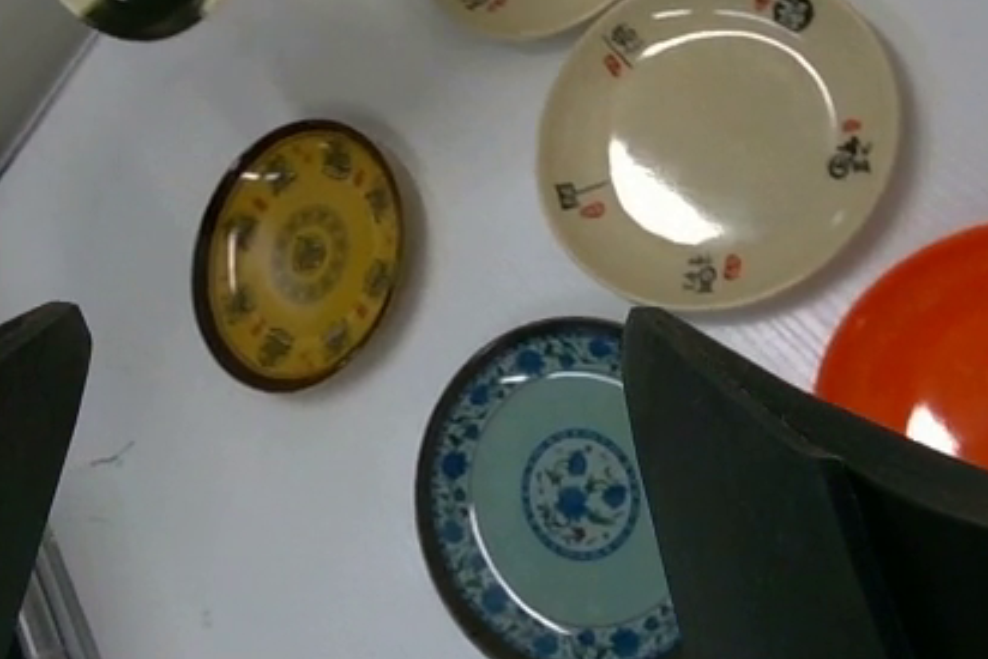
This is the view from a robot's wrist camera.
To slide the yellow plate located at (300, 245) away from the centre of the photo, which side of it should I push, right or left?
Right
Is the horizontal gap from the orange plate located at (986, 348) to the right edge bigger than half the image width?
No
